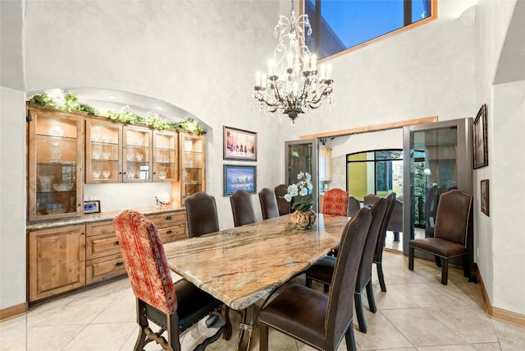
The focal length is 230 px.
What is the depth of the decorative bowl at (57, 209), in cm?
277.0
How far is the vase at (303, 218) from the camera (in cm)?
262.7
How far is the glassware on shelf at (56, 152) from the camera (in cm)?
276.2
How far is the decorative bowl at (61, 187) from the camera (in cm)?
281.2
